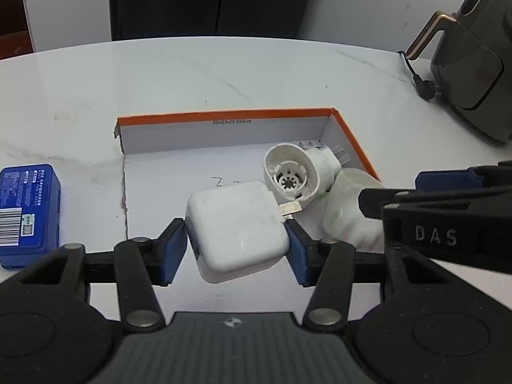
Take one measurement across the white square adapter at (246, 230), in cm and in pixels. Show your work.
True span ≈ 4.1 cm
Edge pixels: (234, 184), (257, 271)
Span in the image = √((257 − 234)² + (271 − 184)²) = 90 px
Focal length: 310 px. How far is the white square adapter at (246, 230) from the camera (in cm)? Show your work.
Depth = focal length × true span ÷ span in the image = 310 × 4.1 ÷ 90 = 14.1 cm
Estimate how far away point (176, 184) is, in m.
0.287
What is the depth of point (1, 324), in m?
0.046
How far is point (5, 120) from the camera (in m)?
0.305
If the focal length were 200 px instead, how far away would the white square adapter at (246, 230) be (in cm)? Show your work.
Depth = focal length × true span ÷ span in the image = 200 × 4.1 ÷ 90 = 9.1 cm
